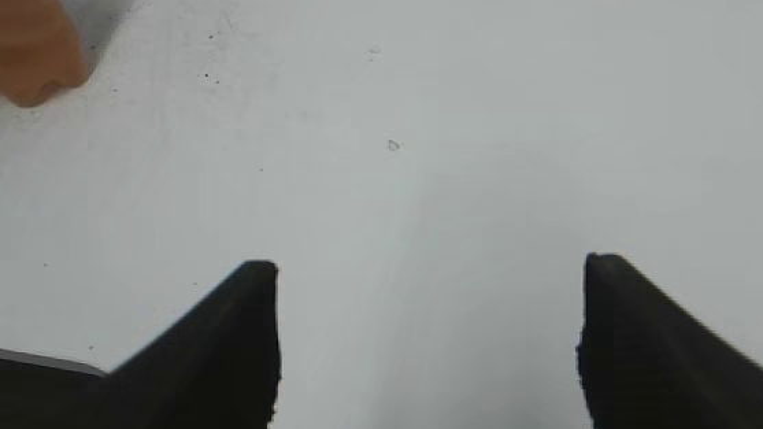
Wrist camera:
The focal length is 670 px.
<question>Tell me which way, left or right, the TCP should go for the bottle located at column 41, row 51. Tell me briefly.</question>
<answer>Left, as far as I can tell.</answer>
<question>How far ahead of your fingertips is the bottle located at column 41, row 51, counting only the way the gripper faces? Tell me briefly.</question>
<answer>Approx. 28.0 centimetres.</answer>
